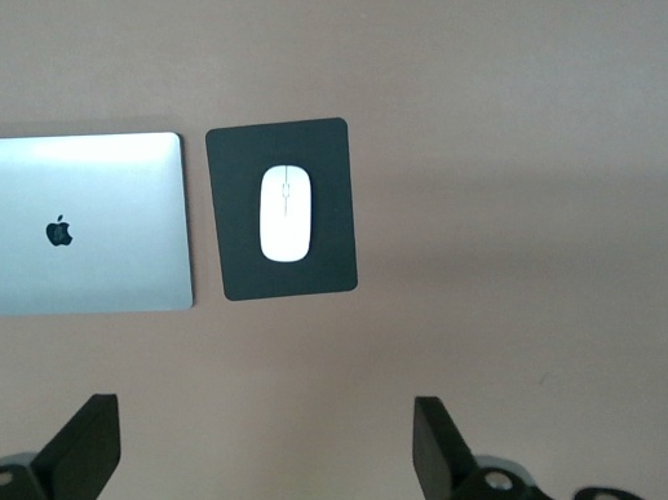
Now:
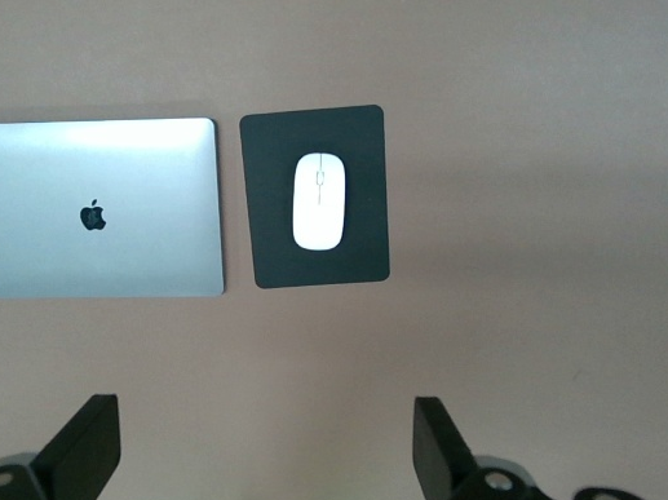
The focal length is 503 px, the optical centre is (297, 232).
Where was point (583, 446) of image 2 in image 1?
[552, 448]
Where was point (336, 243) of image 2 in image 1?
[304, 254]
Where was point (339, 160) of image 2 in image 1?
[304, 172]
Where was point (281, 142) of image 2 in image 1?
[247, 155]
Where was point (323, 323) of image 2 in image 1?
[293, 334]
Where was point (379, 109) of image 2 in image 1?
[342, 121]
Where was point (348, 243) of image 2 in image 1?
[315, 254]
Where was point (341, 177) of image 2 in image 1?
[307, 189]
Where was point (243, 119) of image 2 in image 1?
[209, 133]
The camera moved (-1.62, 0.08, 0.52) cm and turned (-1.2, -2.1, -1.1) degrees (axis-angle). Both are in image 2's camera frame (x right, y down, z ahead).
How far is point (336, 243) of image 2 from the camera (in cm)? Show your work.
In image 1: (304, 254)
Lens distortion: small
With the camera's turn undone = (304, 254) rotated by (1.2, 2.1, 1.1) degrees = (322, 244)
Shift in x = 322 - 336 = -14 px
Pixels from centre = 322 - 297 = 25 px
Depth = (focal length · move right - pixels from centre · move ahead) / shift = (503 · (-1.62) - 25 · 0.52) / (-14) = (-814.86 - 13) / (-14) = -827.86 / (-14) = 59.1 cm
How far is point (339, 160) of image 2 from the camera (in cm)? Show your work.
In image 1: (304, 172)
Lens distortion: small
With the camera's turn undone = (304, 172) rotated by (1.2, 2.1, 1.1) degrees = (324, 162)
Shift in x = 324 - 339 = -15 px
Pixels from centre = 324 - 297 = 27 px
Depth = (focal length · move right - pixels from centre · move ahead) / shift = (503 · (-1.62) - 27 · 0.52) / (-15) = (-814.86 - 14.04) / (-15) = -828.9 / (-15) = 55.3 cm
